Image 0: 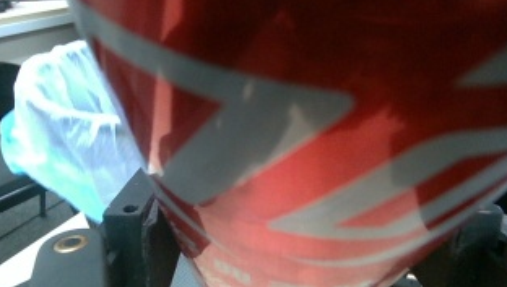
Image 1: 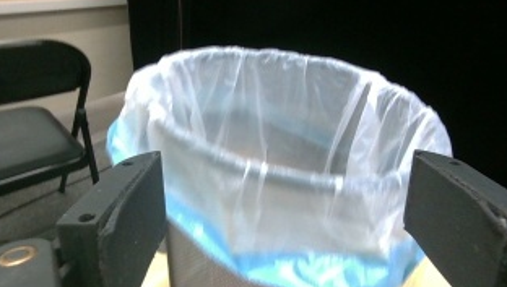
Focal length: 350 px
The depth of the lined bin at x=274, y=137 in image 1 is 422 mm.
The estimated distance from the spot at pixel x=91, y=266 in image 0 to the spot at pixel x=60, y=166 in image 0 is 202 mm.
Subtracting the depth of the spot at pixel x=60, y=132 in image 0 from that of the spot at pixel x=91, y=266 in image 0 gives -149 mm.
